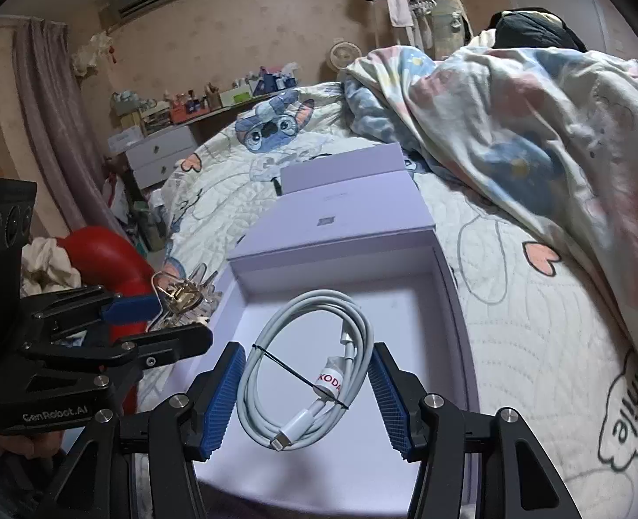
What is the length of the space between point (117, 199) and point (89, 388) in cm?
163.6

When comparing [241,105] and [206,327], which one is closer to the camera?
[206,327]

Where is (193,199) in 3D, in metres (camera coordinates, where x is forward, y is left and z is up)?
(0.515, 0.260, 0.129)

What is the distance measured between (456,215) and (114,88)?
204.6 cm

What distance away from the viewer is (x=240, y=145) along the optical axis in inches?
26.73

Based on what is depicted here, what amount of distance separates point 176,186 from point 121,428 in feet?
2.135

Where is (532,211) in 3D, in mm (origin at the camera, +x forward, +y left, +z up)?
(269, -280, 67)

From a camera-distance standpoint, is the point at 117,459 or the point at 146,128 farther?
the point at 146,128

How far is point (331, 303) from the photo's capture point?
122 millimetres

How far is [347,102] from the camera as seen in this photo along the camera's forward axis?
689 mm

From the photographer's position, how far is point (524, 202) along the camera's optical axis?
27.8 centimetres

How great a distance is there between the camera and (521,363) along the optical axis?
0.163 m

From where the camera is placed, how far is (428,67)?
0.539m

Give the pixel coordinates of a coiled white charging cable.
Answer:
[307,372]

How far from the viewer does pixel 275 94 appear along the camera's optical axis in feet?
4.289

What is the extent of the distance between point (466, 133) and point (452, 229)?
0.639 feet

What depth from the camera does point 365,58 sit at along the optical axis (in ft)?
2.203

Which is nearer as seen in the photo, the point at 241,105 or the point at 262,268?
the point at 262,268
